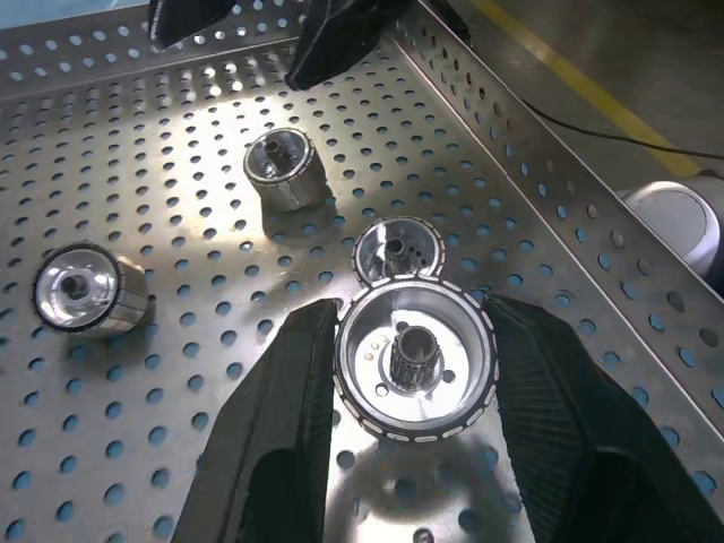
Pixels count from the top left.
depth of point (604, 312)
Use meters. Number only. 0.170
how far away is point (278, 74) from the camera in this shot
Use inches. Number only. 11.3
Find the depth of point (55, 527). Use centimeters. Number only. 13.9
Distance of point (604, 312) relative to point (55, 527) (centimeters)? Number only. 20.4
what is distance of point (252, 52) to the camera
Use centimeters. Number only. 30.6
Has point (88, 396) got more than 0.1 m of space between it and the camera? Yes.
